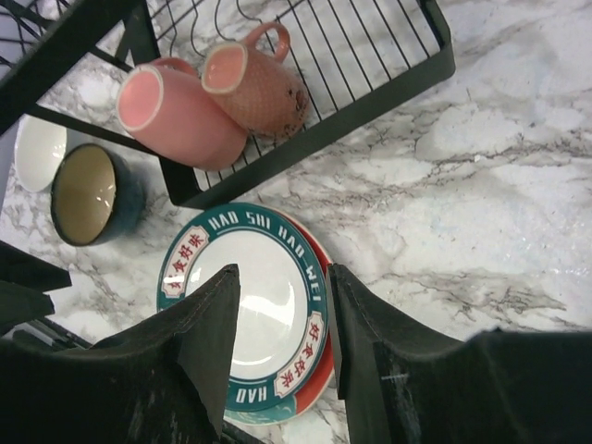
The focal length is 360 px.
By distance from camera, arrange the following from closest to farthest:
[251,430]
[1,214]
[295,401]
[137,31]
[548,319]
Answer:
[548,319] < [295,401] < [251,430] < [137,31] < [1,214]

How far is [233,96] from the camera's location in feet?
0.931

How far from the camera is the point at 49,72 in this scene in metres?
0.175

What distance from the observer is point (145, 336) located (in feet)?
0.254

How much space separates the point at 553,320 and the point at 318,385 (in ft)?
0.637

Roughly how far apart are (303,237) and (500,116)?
19.3 centimetres

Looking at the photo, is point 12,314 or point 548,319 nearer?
point 12,314

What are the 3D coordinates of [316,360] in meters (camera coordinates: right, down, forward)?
(0.015, 0.117, 0.312)

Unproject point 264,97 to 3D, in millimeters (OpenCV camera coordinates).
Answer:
(-28, -103, 295)

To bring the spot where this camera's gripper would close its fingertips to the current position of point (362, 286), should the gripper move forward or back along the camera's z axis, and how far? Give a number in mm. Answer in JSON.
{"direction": "back", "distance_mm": 35}

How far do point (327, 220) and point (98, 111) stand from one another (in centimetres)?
40.3

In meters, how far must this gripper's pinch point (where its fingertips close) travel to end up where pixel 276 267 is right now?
0.208

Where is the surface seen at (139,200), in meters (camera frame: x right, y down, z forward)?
(-0.196, -0.030, 0.443)

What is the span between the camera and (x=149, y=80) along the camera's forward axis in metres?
0.296

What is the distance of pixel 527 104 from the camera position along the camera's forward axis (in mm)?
287

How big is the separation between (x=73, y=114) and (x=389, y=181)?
507 mm

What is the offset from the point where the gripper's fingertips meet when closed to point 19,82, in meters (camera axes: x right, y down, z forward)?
(-0.131, -0.089, 0.026)

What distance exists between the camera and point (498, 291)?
28.5cm

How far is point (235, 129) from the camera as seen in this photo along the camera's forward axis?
353 millimetres

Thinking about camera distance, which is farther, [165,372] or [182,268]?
[182,268]

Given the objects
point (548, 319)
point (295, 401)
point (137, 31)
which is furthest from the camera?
point (137, 31)

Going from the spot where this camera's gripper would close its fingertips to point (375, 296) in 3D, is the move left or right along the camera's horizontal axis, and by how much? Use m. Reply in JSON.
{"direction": "right", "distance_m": 0.028}

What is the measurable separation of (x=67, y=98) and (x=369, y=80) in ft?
1.621

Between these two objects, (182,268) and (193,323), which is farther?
(182,268)

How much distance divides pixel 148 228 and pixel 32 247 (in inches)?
10.46

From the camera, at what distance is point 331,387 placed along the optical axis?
33.8cm

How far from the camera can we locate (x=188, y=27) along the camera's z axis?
46.1cm
